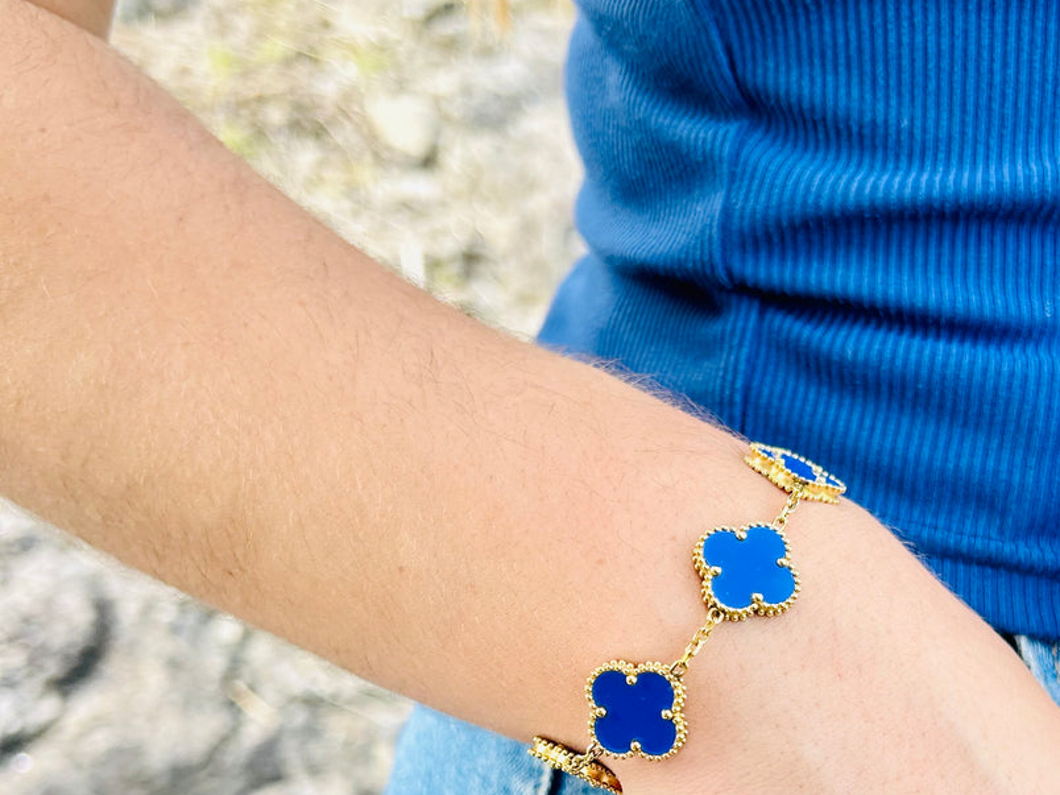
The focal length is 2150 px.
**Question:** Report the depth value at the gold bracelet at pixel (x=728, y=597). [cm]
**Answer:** It's 33.1 cm away.

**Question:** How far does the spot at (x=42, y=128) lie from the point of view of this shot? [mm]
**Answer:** About 329 mm.

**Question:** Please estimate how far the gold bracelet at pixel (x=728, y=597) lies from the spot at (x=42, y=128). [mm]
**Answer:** Just about 127 mm.

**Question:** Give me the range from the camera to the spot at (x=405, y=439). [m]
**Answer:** The spot at (x=405, y=439) sits about 0.336 m away.

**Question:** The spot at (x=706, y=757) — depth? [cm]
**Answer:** Approximately 33.2 cm.

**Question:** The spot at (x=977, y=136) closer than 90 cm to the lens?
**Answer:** yes

